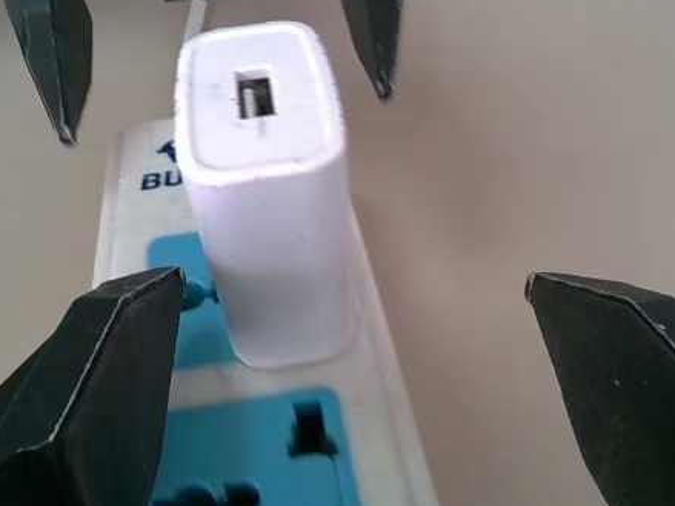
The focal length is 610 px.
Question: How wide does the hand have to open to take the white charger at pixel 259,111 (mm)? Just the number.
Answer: 23

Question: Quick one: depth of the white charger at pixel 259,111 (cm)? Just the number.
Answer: 9.7

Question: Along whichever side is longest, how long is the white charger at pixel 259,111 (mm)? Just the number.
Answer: 63

